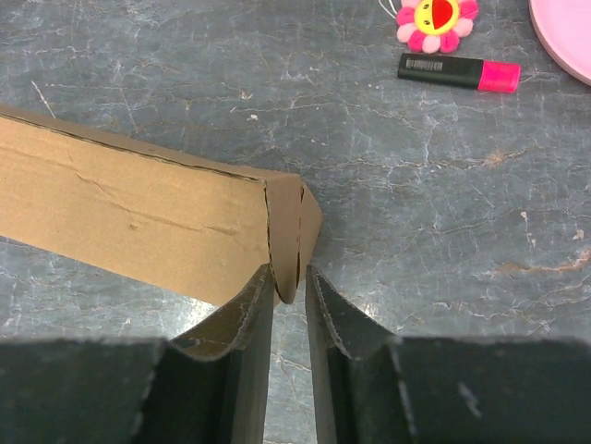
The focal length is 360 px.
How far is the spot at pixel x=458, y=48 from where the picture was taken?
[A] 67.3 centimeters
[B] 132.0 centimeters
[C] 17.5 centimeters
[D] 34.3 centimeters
[D] 34.3 centimeters
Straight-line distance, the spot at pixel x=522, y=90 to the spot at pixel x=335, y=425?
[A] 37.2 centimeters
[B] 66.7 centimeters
[A] 37.2 centimeters
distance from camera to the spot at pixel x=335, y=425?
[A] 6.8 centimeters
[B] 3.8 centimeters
[A] 6.8 centimeters
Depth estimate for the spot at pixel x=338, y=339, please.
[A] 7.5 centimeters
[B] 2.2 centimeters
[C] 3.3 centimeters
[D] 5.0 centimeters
[A] 7.5 centimeters
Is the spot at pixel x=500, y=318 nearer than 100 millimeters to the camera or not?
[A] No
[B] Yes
[A] No
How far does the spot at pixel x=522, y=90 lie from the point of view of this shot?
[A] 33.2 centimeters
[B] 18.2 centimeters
[A] 33.2 centimeters
